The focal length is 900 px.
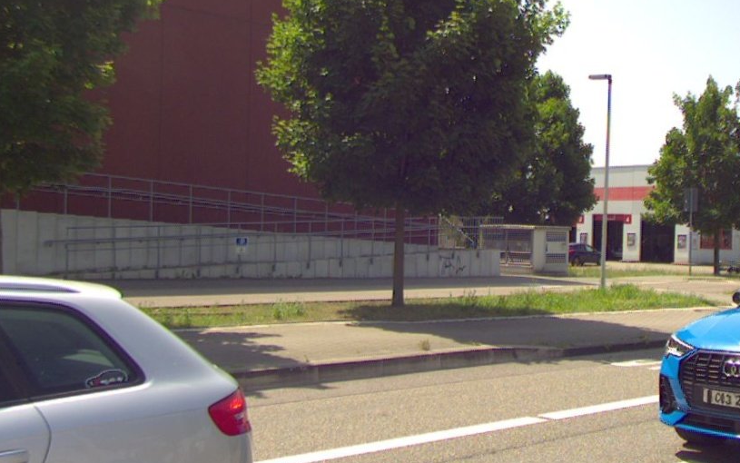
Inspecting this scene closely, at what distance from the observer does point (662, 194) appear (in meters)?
40.7

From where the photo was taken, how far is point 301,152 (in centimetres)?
1773

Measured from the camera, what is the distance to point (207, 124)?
2794cm

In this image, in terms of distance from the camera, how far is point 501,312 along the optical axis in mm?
17615

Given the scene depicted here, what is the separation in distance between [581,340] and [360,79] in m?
6.05

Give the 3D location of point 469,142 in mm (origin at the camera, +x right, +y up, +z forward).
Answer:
(1781, 1508, 15923)

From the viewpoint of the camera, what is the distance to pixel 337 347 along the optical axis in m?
11.8

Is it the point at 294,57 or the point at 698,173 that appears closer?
the point at 294,57

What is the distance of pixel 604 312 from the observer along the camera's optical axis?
1835 cm

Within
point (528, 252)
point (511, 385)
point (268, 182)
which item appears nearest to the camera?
point (511, 385)

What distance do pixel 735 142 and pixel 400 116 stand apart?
26.6 meters

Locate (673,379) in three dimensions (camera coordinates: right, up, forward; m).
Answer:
(2.26, -1.06, 6.60)

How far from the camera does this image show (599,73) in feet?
76.5

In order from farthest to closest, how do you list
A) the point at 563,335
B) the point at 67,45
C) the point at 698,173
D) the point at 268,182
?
the point at 698,173
the point at 268,182
the point at 563,335
the point at 67,45

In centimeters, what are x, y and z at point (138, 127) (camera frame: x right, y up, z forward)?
(-671, 291, 2655)

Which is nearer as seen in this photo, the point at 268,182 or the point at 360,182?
the point at 360,182

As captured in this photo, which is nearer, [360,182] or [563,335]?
[563,335]

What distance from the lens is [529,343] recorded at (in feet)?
43.3

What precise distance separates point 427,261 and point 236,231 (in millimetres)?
6408

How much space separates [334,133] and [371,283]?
715 cm

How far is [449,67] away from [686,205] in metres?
23.5

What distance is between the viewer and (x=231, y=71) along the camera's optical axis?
28427 millimetres

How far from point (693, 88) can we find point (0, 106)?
34.9m
